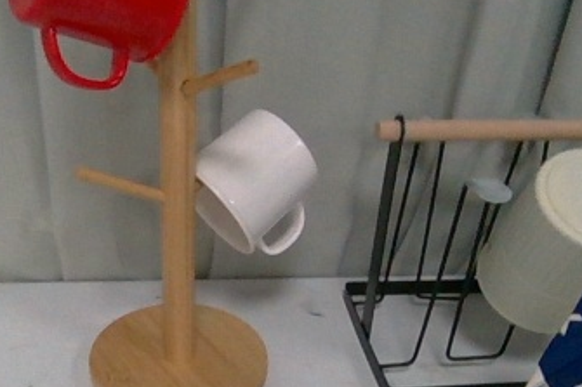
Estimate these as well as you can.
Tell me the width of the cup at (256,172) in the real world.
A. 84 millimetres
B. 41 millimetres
A.
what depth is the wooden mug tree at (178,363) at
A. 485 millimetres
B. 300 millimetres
A.
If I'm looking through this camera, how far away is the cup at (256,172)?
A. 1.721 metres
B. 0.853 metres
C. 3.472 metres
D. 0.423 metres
D.
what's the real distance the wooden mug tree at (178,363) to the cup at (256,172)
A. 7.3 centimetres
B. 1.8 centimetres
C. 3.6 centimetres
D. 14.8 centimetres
D.
